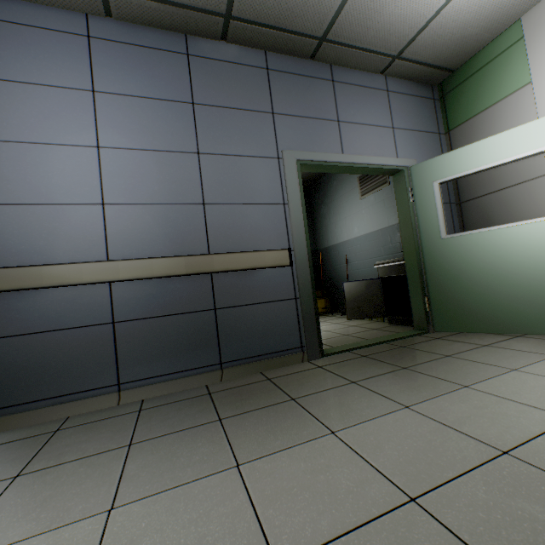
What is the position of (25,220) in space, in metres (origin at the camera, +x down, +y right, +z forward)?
(-0.39, -1.87, 2.06)

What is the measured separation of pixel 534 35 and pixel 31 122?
477 centimetres

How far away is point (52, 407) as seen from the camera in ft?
6.56

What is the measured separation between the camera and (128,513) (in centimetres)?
102

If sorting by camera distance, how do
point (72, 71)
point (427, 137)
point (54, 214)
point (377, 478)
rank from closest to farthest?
1. point (377, 478)
2. point (54, 214)
3. point (72, 71)
4. point (427, 137)

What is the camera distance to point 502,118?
10.2 ft

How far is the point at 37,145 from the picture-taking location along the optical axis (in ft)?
7.00

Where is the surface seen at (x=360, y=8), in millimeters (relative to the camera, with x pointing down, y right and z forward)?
(-2492, 833, 2576)

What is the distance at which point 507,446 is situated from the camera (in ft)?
3.75

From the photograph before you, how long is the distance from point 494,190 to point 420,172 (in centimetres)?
91

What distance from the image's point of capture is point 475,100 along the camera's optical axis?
133 inches

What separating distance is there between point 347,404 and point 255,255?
58.1 inches

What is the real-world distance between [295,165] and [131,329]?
7.31 ft

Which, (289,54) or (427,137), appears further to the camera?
(427,137)

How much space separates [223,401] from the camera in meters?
1.97

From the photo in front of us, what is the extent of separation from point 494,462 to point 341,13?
3.57m

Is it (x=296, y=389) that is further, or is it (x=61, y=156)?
(x=61, y=156)

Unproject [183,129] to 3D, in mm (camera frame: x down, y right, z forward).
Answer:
(-1327, -828, 2535)

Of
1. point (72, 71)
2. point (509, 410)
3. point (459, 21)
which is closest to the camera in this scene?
point (509, 410)

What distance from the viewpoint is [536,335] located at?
269 centimetres

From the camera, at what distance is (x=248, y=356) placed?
255 cm

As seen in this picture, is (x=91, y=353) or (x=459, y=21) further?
(x=459, y=21)

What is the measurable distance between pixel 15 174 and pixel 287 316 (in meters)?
2.49
